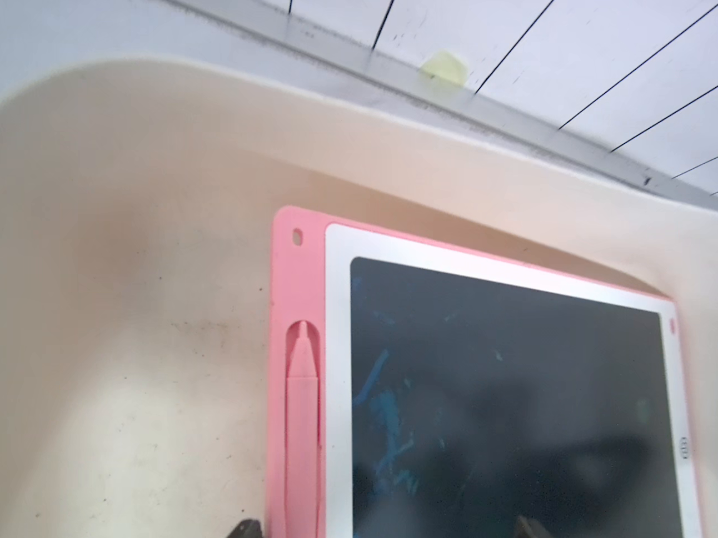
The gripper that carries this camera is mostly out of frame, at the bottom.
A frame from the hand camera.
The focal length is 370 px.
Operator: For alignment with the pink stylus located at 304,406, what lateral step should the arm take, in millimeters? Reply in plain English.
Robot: The lateral move that lines the hand up with the pink stylus located at 304,406 is 21 mm to the left.
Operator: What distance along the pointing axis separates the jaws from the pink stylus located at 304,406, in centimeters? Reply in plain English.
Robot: Moving straight along its axis, the tool tip reaches the level of the pink stylus located at 304,406 after 2.3 cm.
